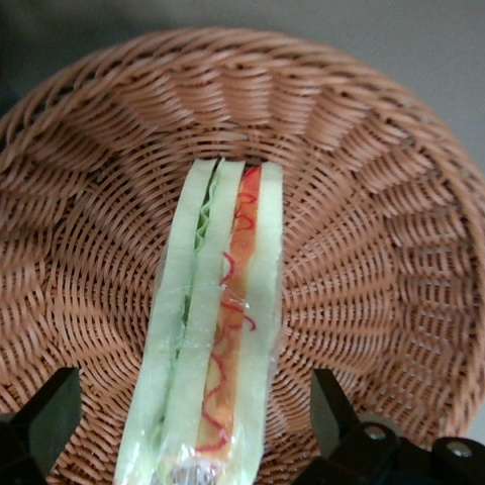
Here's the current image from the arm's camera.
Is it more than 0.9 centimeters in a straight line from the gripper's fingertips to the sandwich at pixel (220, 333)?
yes

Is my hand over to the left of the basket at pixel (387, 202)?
yes

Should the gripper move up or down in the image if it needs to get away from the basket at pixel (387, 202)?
down

